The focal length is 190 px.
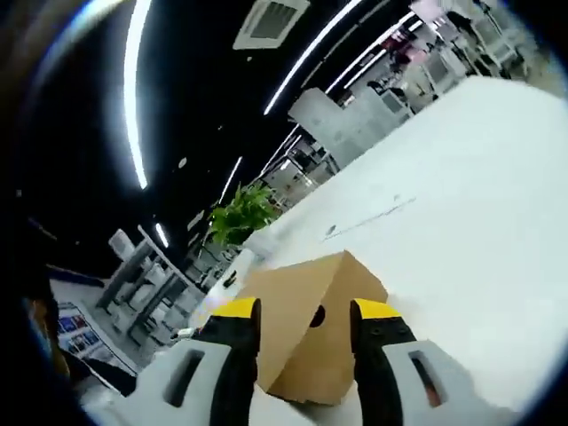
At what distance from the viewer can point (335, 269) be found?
0.558 ft

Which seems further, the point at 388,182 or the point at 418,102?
the point at 418,102

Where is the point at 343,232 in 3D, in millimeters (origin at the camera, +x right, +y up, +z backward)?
(111, -39, -440)

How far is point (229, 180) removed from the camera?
5055 mm

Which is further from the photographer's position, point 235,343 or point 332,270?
point 332,270

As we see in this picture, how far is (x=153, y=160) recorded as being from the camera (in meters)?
2.151

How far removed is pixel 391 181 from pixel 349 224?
0.512 ft

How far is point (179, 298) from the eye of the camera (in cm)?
197.8

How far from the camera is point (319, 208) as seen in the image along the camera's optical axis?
794 millimetres

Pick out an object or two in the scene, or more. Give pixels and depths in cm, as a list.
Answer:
- plant (241, 213): 78.3 cm

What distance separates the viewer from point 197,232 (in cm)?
488.7

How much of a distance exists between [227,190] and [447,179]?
5588mm

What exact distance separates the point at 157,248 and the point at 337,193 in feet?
7.088

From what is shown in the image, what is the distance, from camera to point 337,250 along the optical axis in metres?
0.401

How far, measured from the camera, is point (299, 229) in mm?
784

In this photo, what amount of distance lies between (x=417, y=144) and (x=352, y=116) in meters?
0.552

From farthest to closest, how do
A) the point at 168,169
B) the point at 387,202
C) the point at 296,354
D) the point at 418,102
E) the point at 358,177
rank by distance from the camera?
the point at 168,169
the point at 418,102
the point at 358,177
the point at 387,202
the point at 296,354

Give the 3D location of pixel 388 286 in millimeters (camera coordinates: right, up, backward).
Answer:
(120, -92, -214)
